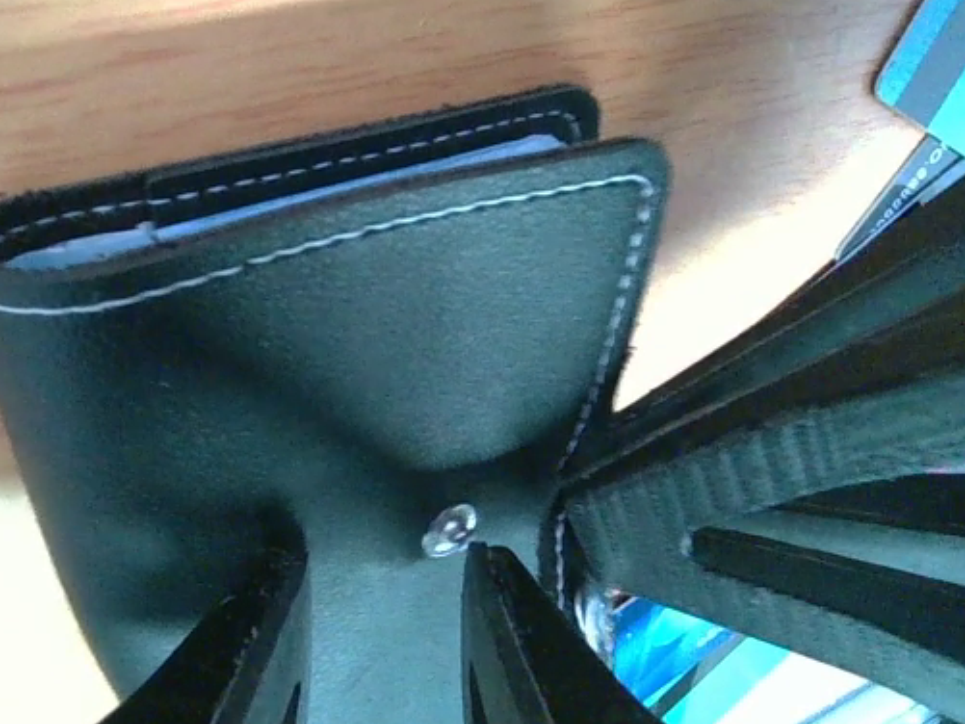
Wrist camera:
Prompt: How far must the fingertips go to be at the blue card near x=942, y=76 (millimeters)?
Response: 125 mm

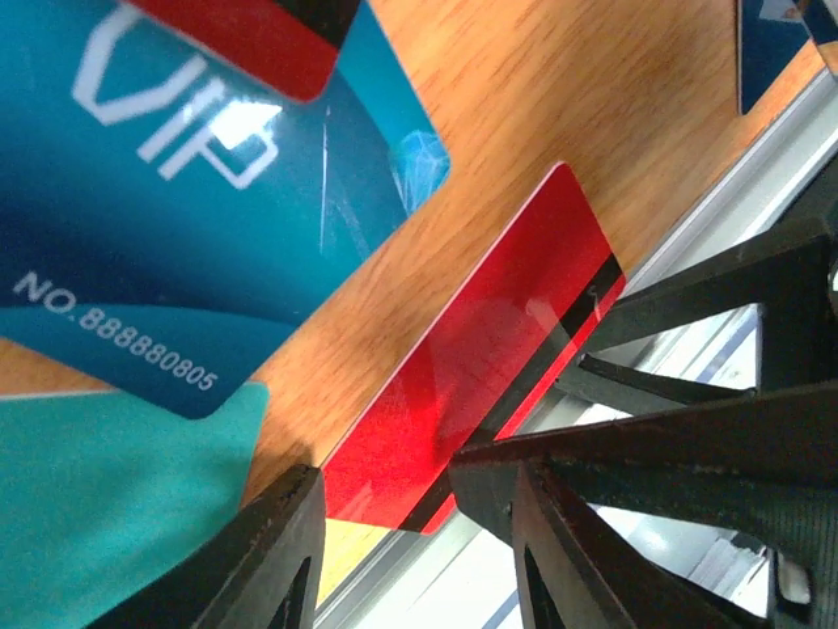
Prompt: How far must the fingertips go to be at the blue card near x=187, y=209 (millimeters)?
Response: 65 mm

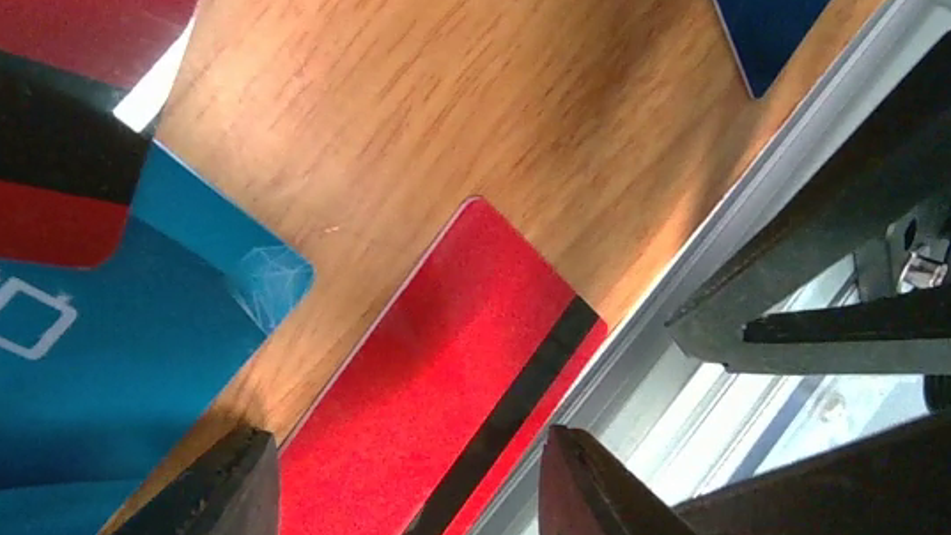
Prompt: How far must the fingertips go to be at the red card near x=406, y=447 (millimeters)?
Response: 20 mm

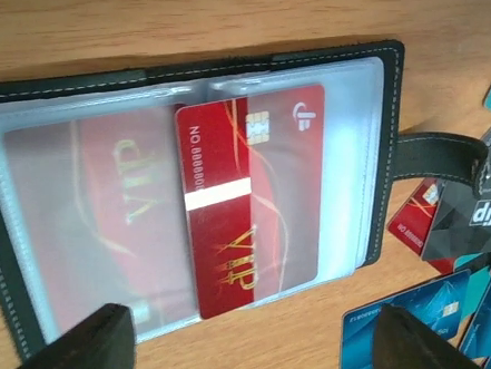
Prompt: How far must the fingertips go to be at the red card near x=249, y=149 (millimeters)?
Response: 67 mm

